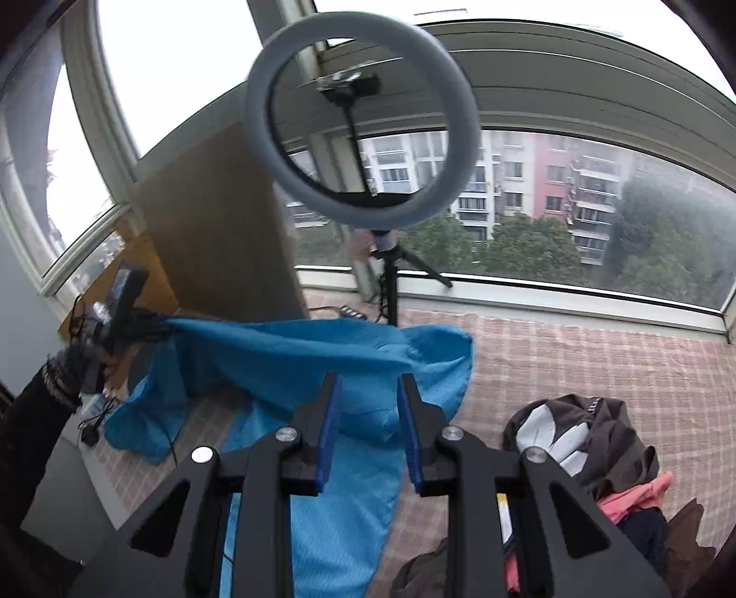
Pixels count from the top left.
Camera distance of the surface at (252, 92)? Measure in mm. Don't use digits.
Two hundred eleven millimetres
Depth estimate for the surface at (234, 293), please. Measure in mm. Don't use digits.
Five hundred sixty-three millimetres
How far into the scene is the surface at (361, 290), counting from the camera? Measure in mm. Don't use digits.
Five hundred seventy-six millimetres
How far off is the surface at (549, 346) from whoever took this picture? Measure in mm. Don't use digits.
Three hundred eighty-eight millimetres
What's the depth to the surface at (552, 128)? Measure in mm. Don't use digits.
Two hundred forty-two millimetres
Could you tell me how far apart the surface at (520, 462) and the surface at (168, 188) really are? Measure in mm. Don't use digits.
Six hundred eighty millimetres
